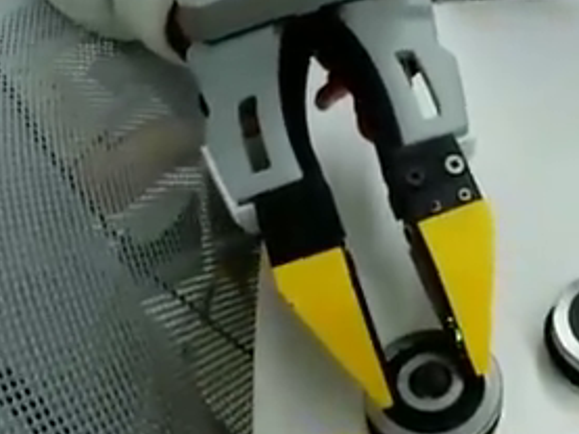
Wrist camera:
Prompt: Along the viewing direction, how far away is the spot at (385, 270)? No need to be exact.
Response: 18 cm.

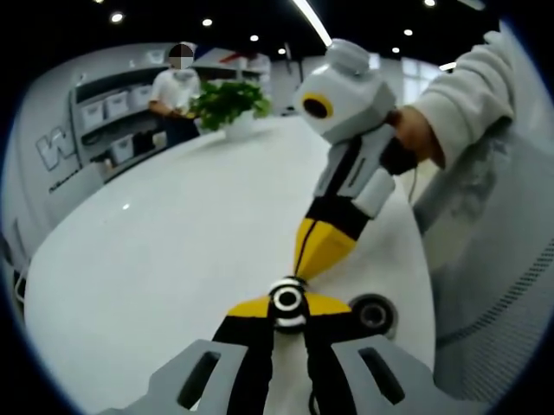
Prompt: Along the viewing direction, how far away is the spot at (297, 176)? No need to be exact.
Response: 35 cm.

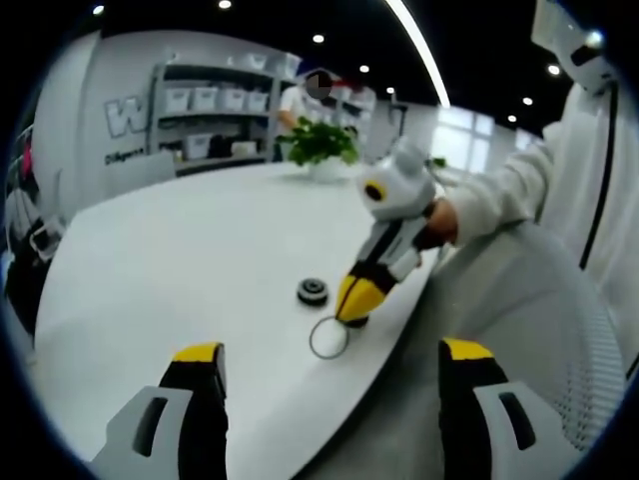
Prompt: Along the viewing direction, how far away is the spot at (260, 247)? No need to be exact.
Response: 39 cm.

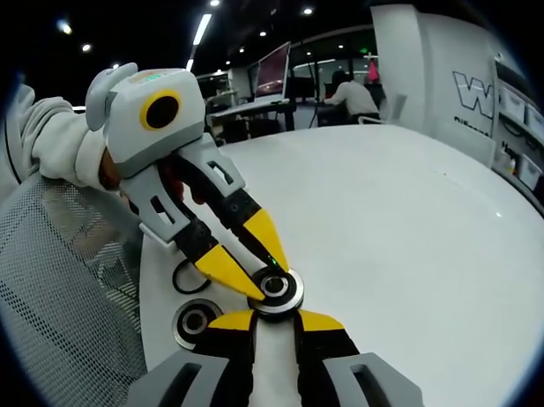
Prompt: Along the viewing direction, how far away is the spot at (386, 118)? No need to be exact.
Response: 168 cm.

